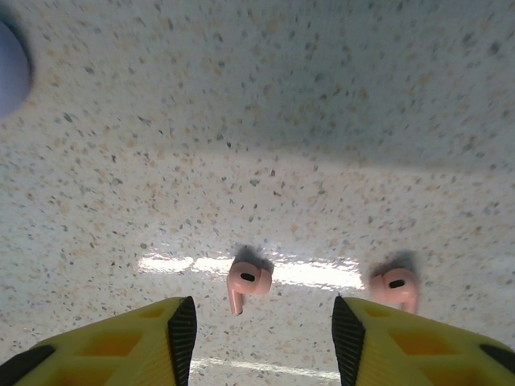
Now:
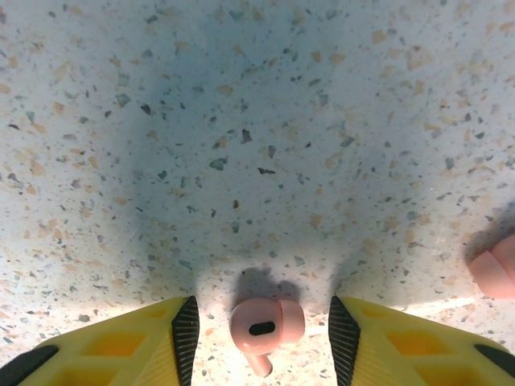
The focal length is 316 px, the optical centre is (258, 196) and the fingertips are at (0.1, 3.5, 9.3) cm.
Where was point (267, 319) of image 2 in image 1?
[252, 273]
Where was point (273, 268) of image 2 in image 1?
[262, 249]
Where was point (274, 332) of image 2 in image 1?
[253, 282]
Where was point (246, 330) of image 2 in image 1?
[239, 274]
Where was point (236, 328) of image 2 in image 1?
[233, 273]
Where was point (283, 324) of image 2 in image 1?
[259, 280]
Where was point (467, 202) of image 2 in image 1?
[375, 243]
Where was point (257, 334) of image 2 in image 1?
[244, 279]
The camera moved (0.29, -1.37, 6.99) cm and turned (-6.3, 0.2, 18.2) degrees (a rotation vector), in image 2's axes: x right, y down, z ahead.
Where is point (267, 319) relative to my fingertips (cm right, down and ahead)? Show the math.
Same point in image 1: (252, 273)
Lens distortion: small
Without the rotation = (252, 273) rotated by (6.3, -0.2, -18.2) degrees = (269, 236)
Shift in y = 236 - 319 = -83 px
Pixels from centre = 236 - 196 = 40 px
Depth = (focal length * move down - pixels from centre * move ahead) / shift = (316 * (-1.37) - 40 * 6.99) / (-83) = (-432.92 - 279.6) / (-83) = -712.52 / (-83) = 8.6 cm
Right of the camera = (x - centre x) * depth / focal length = (267 - 258) * 8.6 / 316 = 0.2 cm
Down from the camera = (y - centre y) * depth / focal length = (319 - 196) * 8.6 / 316 = 3.3 cm
Offset = (right, down, depth) - fingertips = (0.2, 3.3, 8.6) - (0.1, 3.5, 9.3) = (0.1, -0.2, -0.7) cm
Between the fingers? yes
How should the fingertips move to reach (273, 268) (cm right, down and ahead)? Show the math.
Same point in image 1: (262, 249)
Lens distortion: small
Without the rotation = (262, 249) rotated by (6.3, -0.2, -18.2) degrees = (272, 211)
Shift in y = 211 - 268 = -57 px
Pixels from centre = 211 - 196 = 15 px
Depth = (focal length * move down - pixels from centre * move ahead) / shift = (316 * (-1.37) - 15 * 6.99) / (-57) = (-432.92 - 104.85) / (-57) = -537.77 / (-57) = 9.4 cm
Right of the camera = (x - centre x) * depth / focal length = (273 - 258) * 9.4 / 316 = 0.4 cm
Down from the camera = (y - centre y) * depth / focal length = (268 - 196) * 9.4 / 316 = 2.1 cm
Offset = (right, down, depth) - fingertips = (0.4, 2.1, 9.4) - (0.1, 3.5, 9.3) = (0.3, -1.4, 0.1) cm
Between the fingers? maybe
